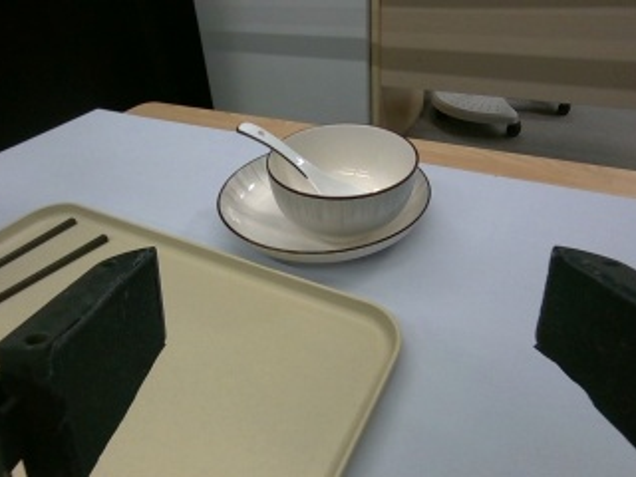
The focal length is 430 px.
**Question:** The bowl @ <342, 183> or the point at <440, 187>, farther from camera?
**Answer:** The point at <440, 187>

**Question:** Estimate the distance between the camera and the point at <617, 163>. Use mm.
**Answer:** 1578 millimetres

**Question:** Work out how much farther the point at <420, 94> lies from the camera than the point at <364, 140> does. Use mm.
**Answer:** 1630 millimetres

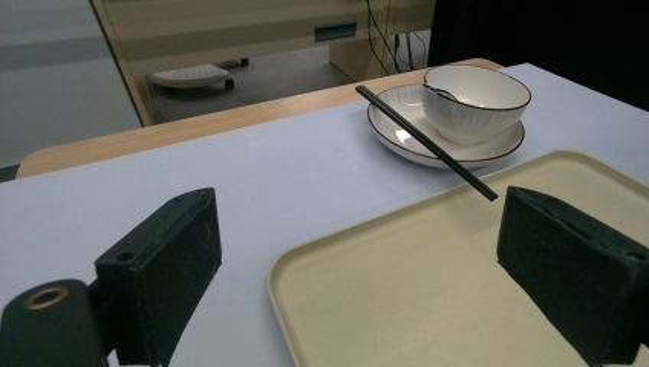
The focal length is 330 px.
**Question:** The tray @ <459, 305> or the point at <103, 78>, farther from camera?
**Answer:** The point at <103, 78>

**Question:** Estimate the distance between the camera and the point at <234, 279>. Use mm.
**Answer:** 262 millimetres

